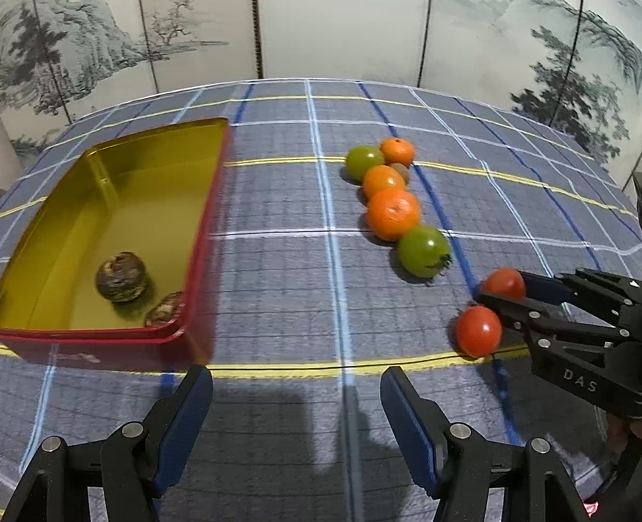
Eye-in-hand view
The depth of point (x=166, y=127) is 10.3 inches.
Out of point (x=438, y=235) and point (x=256, y=125), closest to the camera is point (x=438, y=235).
In the real scene, point (x=410, y=77) and point (x=166, y=127) are separated by 32.7 inches, point to point.
Out of point (x=144, y=298) and point (x=68, y=203), the one further from the camera is point (x=68, y=203).
